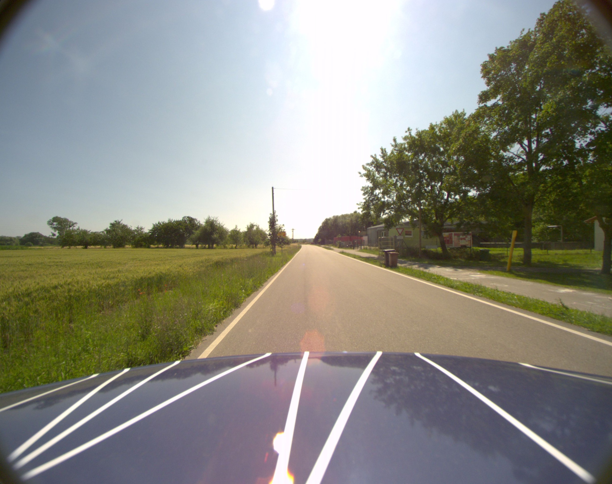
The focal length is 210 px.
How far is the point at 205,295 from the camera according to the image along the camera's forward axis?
5.41 meters

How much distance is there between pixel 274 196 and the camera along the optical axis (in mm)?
22657

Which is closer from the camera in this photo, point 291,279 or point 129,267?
point 291,279

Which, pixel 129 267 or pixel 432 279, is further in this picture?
pixel 129 267

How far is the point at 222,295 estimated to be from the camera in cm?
542

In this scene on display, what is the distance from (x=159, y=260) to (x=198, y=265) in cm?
905

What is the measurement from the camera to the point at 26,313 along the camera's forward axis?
369 centimetres

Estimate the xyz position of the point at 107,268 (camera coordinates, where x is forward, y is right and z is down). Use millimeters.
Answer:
(12276, -11404, 1355)

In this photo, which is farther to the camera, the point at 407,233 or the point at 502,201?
the point at 407,233

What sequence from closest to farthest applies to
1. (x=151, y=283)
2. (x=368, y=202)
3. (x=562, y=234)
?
1. (x=151, y=283)
2. (x=368, y=202)
3. (x=562, y=234)

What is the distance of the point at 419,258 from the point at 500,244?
2033 centimetres

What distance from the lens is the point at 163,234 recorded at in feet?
182

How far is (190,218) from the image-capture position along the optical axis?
61600mm

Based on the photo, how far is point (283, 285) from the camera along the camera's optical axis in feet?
28.1

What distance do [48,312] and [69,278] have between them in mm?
5144

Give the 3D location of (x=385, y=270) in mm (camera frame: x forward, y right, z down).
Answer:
(11993, 4391, 1468)

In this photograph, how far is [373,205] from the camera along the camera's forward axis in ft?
73.2

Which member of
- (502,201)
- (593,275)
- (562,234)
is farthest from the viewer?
(562,234)

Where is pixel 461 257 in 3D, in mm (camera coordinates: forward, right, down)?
(20476, 14670, 1237)

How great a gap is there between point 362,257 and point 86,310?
62.5 ft

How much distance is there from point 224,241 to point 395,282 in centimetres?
5141

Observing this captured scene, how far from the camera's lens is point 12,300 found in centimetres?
417

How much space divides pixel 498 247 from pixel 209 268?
3850cm
